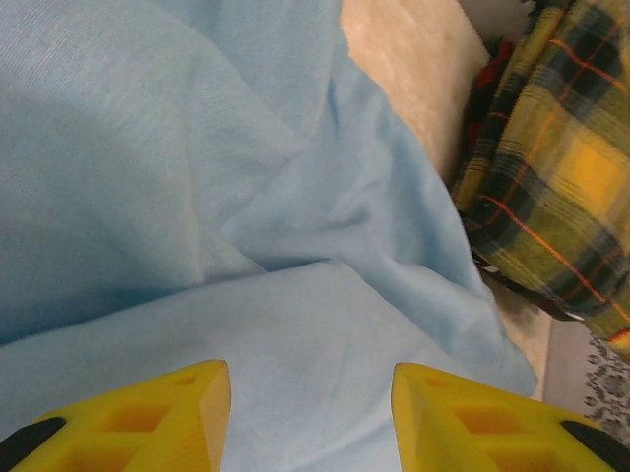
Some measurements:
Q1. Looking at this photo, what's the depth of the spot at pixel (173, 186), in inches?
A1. 4.4 in

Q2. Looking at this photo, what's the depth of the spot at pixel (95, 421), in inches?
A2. 2.5 in

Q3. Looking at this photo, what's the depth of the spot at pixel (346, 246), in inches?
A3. 8.1 in

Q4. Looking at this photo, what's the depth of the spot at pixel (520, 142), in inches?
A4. 11.0 in

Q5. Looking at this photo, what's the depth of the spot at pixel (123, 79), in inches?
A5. 3.9 in

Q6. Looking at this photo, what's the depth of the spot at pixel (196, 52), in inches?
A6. 4.4 in

